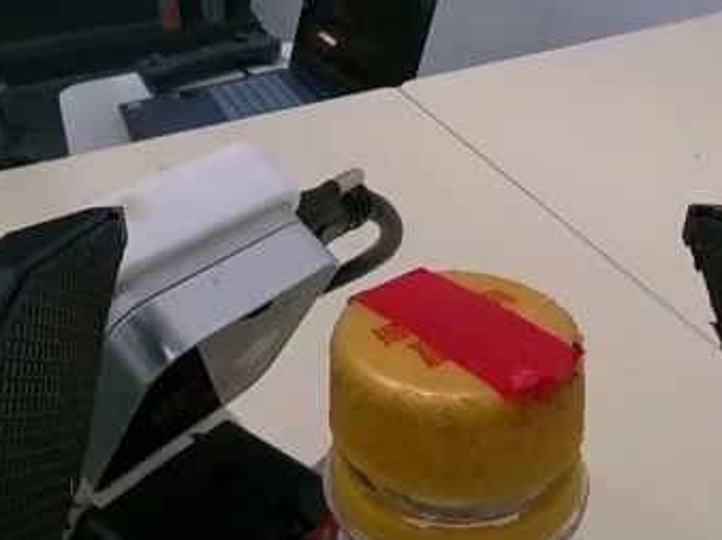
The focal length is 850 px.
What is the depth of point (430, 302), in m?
0.095
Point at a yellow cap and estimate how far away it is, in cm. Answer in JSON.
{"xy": [434, 451], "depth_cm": 8.1}
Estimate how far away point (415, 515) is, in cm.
8.5
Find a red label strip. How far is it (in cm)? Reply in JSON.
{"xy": [483, 336], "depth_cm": 8.8}
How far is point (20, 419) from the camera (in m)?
0.071
